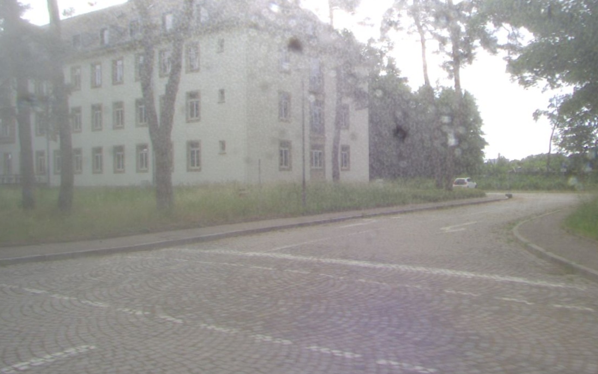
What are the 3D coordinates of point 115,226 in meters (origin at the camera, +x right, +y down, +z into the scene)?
(-4.90, 1.01, 15.09)

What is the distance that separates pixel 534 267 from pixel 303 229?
7937mm

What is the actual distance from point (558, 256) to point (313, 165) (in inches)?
1364

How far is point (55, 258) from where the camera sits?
11.6 meters

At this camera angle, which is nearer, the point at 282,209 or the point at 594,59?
the point at 594,59

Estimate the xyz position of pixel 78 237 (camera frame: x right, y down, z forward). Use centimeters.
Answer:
(-528, 118, 1362)

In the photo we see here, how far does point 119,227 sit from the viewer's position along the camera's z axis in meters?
14.9

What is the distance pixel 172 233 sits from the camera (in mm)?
14808

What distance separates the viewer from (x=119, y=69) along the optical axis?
46.7m

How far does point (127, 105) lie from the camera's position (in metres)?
45.5

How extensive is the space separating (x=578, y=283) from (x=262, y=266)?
16.6 feet

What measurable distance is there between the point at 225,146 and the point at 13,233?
1038 inches

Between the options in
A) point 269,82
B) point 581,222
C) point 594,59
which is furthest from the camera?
point 269,82

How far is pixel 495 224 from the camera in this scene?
17.6 m

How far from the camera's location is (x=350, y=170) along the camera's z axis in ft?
157

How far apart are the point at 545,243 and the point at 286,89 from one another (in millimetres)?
31254

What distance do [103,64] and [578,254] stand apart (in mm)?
44821

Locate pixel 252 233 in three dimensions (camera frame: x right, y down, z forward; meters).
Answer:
(-1.29, 1.29, 15.68)

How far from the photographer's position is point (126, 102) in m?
45.5

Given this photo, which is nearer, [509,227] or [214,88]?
[509,227]

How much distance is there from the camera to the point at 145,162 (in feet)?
146

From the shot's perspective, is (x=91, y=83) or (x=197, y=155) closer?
(x=197, y=155)

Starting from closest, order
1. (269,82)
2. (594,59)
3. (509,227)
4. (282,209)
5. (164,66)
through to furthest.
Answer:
1. (594,59)
2. (509,227)
3. (282,209)
4. (269,82)
5. (164,66)
